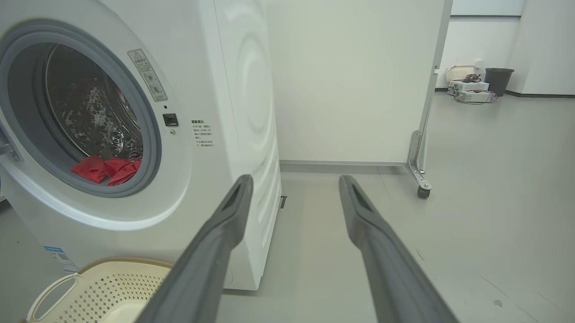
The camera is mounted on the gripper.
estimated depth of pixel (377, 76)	841 mm
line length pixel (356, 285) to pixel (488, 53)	3906 mm
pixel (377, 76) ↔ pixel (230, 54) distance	674 mm
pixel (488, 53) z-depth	2791 mm
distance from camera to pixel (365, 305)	536 mm
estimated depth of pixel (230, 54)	371 mm
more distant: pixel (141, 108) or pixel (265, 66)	Pixel (265, 66)
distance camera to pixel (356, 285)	586 mm
